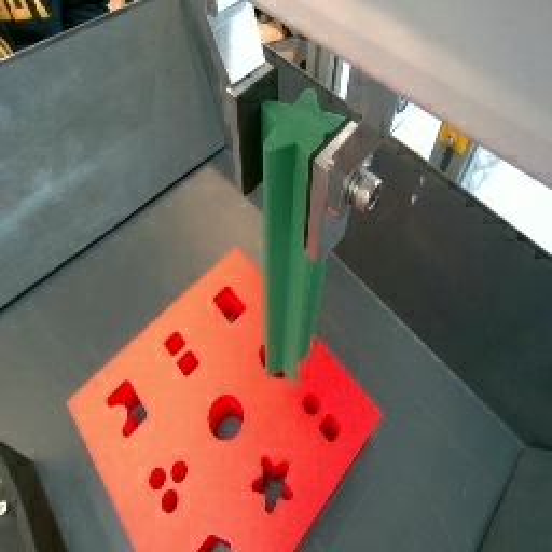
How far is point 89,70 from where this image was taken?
467 millimetres

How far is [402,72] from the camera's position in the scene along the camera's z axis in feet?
0.232

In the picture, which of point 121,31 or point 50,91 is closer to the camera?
point 50,91

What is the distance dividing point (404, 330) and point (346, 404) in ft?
0.471

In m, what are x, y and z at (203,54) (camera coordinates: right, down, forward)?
(-0.106, -0.267, 0.538)

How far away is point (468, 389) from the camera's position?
15.89 inches

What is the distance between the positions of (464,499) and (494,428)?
7.8 cm

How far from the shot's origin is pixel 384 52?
72mm

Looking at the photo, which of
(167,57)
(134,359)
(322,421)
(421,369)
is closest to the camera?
(322,421)

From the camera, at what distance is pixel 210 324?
382mm

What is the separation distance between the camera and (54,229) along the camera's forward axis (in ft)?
1.525

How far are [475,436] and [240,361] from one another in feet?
0.902

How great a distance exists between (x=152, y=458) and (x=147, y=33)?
0.446m

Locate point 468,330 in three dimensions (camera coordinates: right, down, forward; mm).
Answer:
(227, 47, 380)

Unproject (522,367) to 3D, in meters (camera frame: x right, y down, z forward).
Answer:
(0.265, 0.072, 0.349)

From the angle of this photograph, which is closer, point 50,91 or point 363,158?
point 363,158

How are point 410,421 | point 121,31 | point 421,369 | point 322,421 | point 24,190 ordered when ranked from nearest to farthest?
point 322,421, point 410,421, point 421,369, point 24,190, point 121,31

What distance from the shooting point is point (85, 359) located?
0.412 m

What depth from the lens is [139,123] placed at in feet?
1.671

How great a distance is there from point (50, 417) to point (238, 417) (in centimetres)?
21.6

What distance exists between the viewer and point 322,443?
12.82 inches

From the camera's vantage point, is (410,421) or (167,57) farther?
(167,57)

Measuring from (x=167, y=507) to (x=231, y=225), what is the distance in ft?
0.998
